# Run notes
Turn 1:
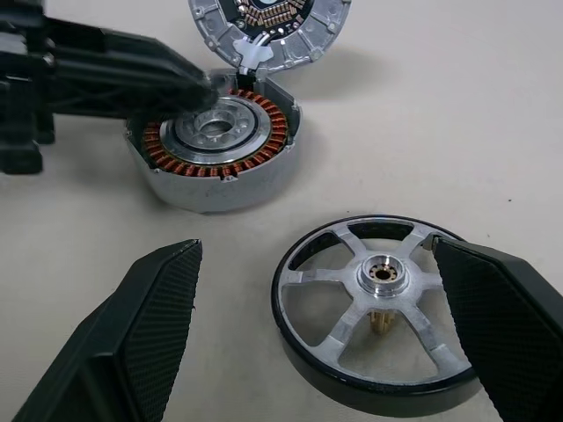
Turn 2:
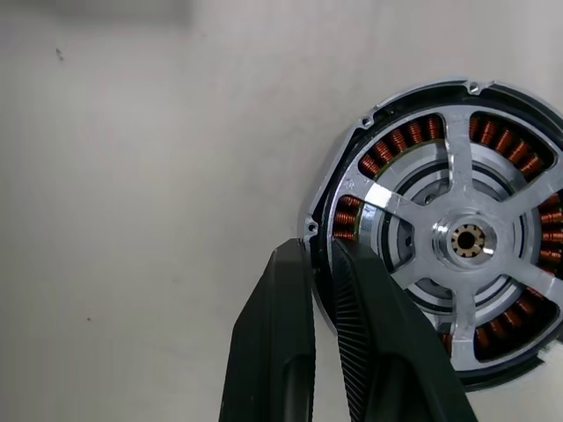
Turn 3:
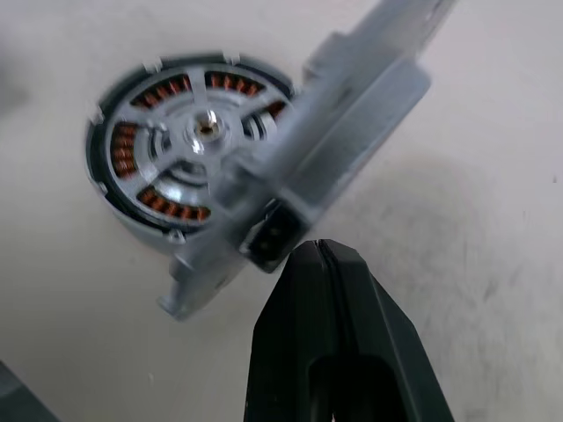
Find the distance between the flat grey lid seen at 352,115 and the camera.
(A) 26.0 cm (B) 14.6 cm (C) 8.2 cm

C

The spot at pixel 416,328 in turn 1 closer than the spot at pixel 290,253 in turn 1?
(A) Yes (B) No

A

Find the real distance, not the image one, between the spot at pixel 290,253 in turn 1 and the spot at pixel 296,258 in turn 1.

0.5 cm

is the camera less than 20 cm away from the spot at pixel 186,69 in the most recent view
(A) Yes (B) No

A

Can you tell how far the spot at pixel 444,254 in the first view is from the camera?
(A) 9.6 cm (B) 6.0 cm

A

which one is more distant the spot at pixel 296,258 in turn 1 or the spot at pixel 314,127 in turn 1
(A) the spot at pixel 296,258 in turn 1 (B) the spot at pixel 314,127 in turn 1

B

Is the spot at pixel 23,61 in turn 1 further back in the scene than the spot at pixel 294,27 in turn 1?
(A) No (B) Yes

A

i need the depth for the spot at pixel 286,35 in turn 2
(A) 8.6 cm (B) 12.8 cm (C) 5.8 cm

B

